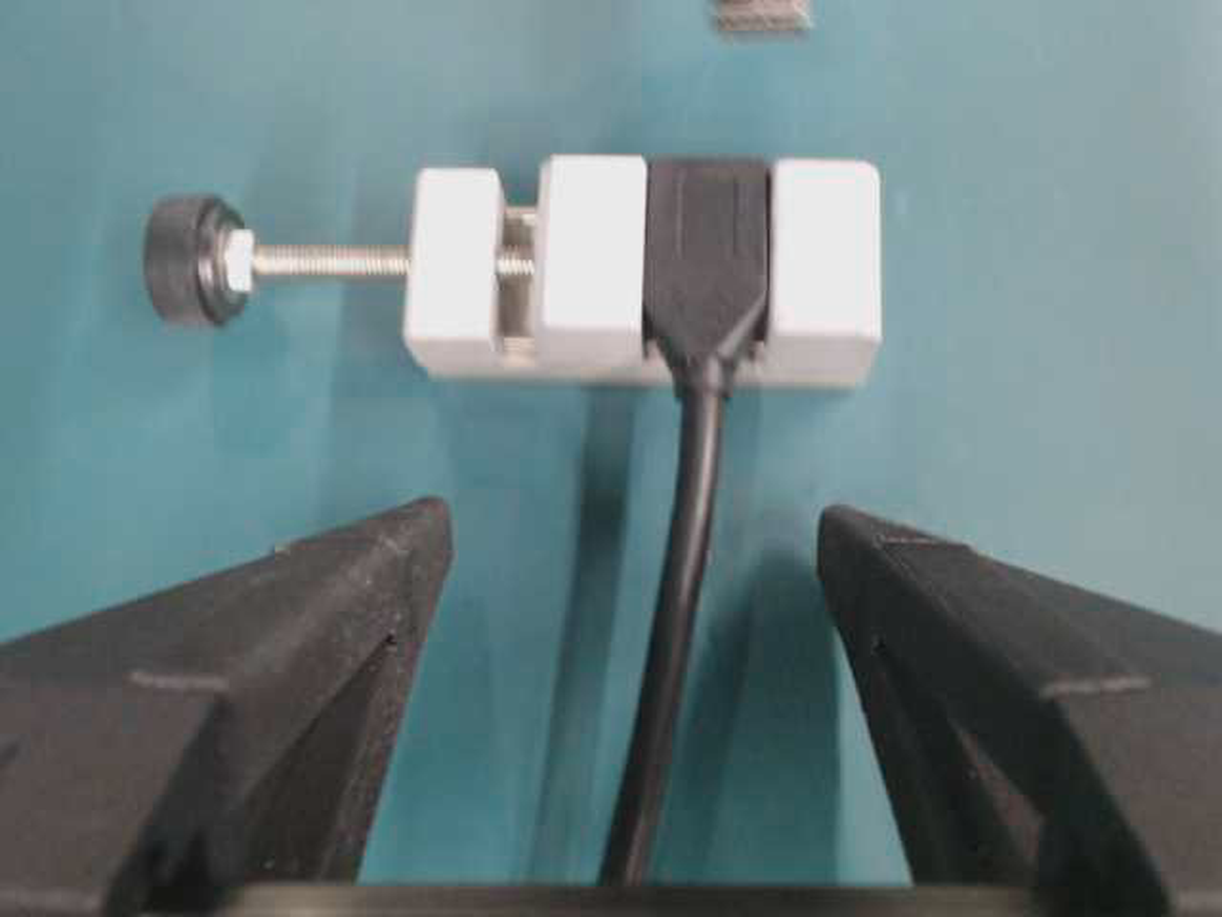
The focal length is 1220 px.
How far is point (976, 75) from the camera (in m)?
0.196
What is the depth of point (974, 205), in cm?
18.9
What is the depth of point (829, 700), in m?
0.169
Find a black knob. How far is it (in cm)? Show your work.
Location: (188, 228)
Edge pixels: (192, 197), (195, 325)
Apparent size = sqrt((195 - 192)^2 + (325 - 197)^2) = 128 px
Actual size: about 1.8 cm
Depth = focal length * actual size / apparent size = 1220 * 1.8 / 128 = 17.2 cm
